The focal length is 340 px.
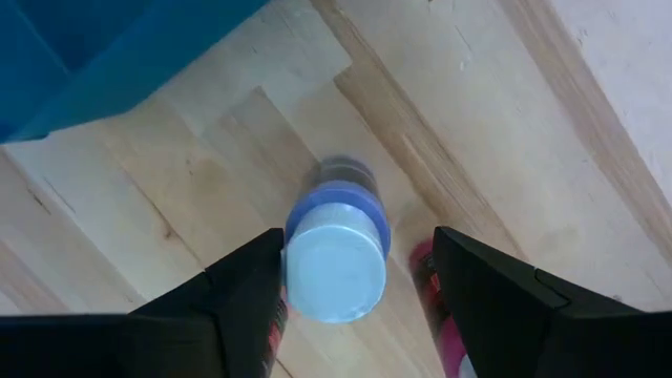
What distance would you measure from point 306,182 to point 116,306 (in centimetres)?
14.1

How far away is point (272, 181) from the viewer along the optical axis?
0.182 meters

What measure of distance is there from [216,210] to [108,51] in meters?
0.100

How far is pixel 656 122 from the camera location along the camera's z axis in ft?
0.538

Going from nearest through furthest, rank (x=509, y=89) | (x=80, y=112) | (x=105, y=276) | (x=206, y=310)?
(x=206, y=310) < (x=80, y=112) < (x=509, y=89) < (x=105, y=276)

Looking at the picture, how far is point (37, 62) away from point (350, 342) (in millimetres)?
218

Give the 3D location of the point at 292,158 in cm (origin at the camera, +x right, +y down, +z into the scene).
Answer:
(-2.2, -1.5, 17.8)

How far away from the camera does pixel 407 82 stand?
0.167 m

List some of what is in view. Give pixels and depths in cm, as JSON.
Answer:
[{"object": "purple bottle", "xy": [338, 252], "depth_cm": 8.2}]

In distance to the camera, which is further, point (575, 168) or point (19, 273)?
point (19, 273)

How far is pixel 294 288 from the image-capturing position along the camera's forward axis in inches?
3.33

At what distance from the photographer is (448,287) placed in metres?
0.095

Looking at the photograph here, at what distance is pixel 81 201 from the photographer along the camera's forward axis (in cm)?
19.0

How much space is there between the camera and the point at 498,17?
0.158m

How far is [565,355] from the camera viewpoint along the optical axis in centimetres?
5.5

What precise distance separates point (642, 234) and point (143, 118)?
0.880ft

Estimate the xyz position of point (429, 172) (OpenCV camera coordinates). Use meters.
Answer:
(0.050, -0.007, 0.176)
